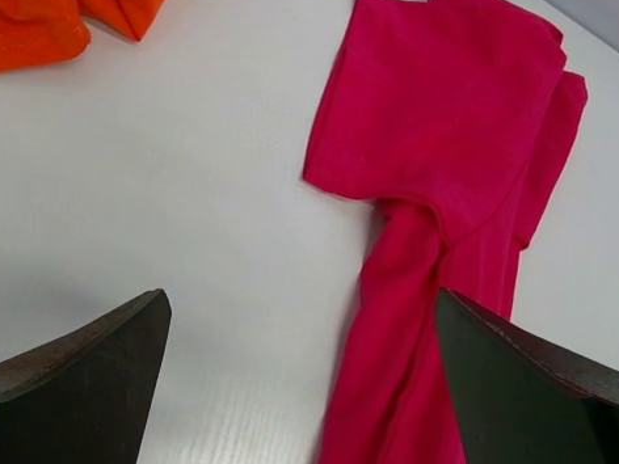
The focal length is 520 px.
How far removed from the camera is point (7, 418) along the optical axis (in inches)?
2.76

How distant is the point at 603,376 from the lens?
0.277 feet

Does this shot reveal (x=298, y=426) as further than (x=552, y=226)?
No

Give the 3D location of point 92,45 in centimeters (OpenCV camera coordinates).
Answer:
(-12.2, -10.5, 28.9)

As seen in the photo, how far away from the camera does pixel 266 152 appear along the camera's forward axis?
31.7 centimetres

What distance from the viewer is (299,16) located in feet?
1.170

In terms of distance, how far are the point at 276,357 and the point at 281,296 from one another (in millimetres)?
34

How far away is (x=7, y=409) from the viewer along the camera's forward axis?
0.070 metres

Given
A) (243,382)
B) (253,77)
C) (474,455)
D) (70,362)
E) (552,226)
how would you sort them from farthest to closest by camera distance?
1. (552,226)
2. (253,77)
3. (243,382)
4. (474,455)
5. (70,362)

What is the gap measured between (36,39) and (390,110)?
218 mm

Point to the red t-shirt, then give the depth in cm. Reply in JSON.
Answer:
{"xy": [447, 102], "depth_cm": 36.6}

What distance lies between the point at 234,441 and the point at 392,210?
0.544 ft

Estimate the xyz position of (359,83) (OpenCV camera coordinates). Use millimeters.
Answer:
(35, -103, 358)

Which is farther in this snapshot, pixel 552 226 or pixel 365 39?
pixel 552 226

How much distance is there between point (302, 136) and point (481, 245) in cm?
13.5

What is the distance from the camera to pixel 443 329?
0.473 ft

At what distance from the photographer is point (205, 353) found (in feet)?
0.887

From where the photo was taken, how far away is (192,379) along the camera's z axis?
0.264m
